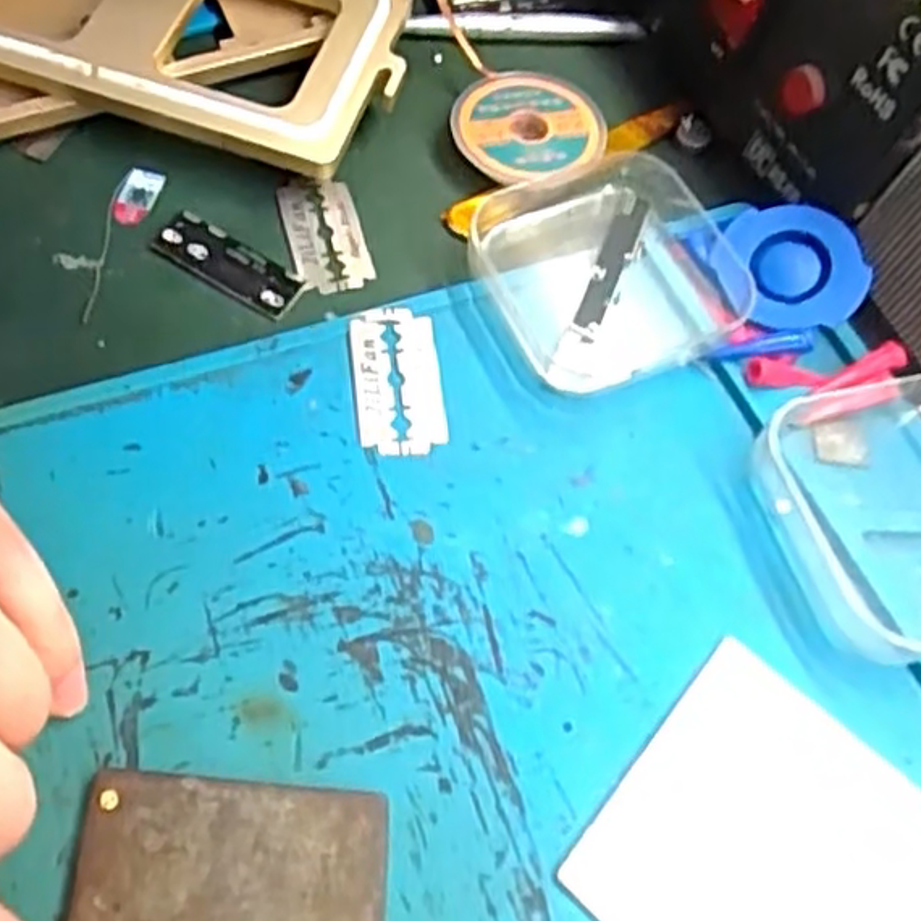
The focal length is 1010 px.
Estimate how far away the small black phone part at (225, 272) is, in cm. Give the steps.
Edges: (161, 227), (291, 303)
Physical size: about 4.3 cm
Apparent size = sqrt((291 - 161)^2 + (303 - 227)^2) = 151 px
Depth = focal length * physical size / apparent size = 1010 * 4.3 / 151 = 28.8 cm
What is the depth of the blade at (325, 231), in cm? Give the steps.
Edges: (296, 181), (332, 296)
Physical size: about 3.5 cm
Apparent size = sqrt((332 - 296)^2 + (296 - 181)^2) = 121 px
Depth = focal length * physical size / apparent size = 1010 * 3.5 / 121 = 29.2 cm
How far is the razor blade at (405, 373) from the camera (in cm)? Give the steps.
Edges: (389, 307), (406, 457)
Physical size: about 4.0 cm
Apparent size = sqrt((406 - 389)^2 + (457 - 307)^2) = 151 px
Depth = focal length * physical size / apparent size = 1010 * 4.0 / 151 = 26.8 cm
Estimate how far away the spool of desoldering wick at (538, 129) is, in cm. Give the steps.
Edges: (449, 129), (607, 129)
Physical size: about 4.8 cm
Apparent size = 607 - 449 = 158 px
Depth = focal length * physical size / apparent size = 1010 * 4.8 / 158 = 30.7 cm
